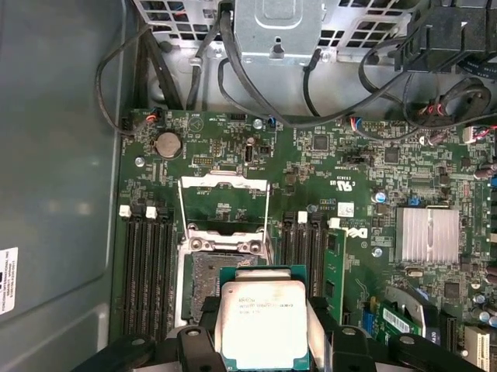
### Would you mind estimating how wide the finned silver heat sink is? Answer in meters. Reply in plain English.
Measured across, the finned silver heat sink comes to 0.046 m.

